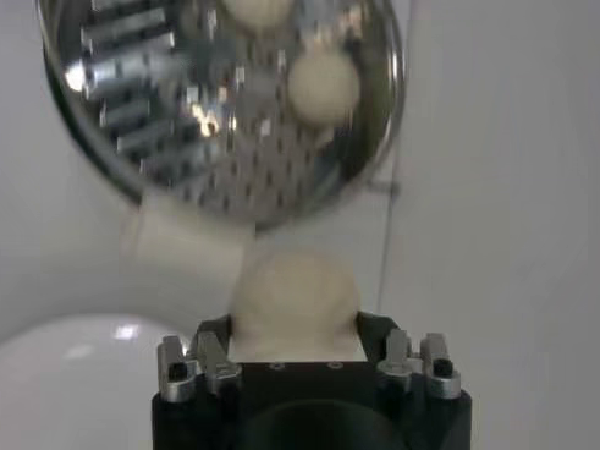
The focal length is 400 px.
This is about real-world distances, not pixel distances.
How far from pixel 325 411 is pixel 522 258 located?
1.350 feet

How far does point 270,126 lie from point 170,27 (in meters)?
0.12

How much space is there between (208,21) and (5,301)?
0.34 meters

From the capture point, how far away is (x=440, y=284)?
54.7 centimetres

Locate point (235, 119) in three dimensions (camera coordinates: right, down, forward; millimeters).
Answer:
(-61, -99, 376)

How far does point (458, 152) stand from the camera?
0.58 m

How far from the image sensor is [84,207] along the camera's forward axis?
1.425 feet

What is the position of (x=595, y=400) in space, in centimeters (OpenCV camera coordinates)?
(26.9, 16.0, 37.5)

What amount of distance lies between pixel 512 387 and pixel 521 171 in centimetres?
24.8

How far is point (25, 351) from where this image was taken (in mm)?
377

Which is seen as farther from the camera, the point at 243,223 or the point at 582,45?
the point at 582,45

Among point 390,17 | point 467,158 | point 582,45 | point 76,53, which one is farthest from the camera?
point 467,158

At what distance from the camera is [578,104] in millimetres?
456

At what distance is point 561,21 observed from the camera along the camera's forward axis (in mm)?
495

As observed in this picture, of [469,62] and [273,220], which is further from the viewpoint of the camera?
[469,62]

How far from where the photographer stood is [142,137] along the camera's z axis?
1.092 feet

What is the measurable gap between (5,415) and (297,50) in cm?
46.3

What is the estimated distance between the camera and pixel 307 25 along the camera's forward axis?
1.356 feet

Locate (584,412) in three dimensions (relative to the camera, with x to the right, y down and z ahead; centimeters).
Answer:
(26.3, 17.3, 38.0)

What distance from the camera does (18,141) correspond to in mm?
410

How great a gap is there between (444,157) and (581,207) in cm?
20.6

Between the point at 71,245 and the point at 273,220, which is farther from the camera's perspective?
the point at 71,245

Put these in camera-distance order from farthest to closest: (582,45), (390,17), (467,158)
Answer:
(467,158) → (582,45) → (390,17)
